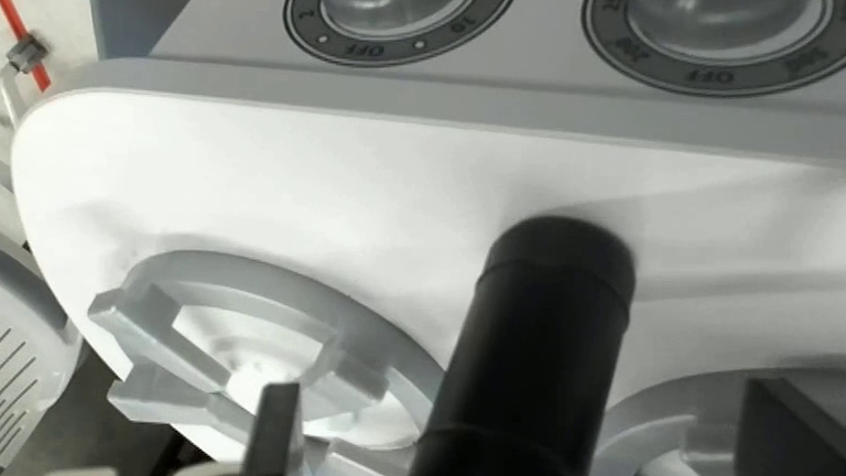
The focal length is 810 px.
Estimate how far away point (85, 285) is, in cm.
28.7
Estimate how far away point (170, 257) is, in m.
0.236
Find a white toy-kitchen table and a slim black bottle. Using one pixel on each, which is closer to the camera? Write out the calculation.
White toy-kitchen table: pixel (292, 177), depth ≈ 18.8 cm
Slim black bottle: pixel (530, 381), depth ≈ 14.7 cm
Depths: 14.7 < 18.8
Closer: slim black bottle
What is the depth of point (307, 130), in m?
0.173
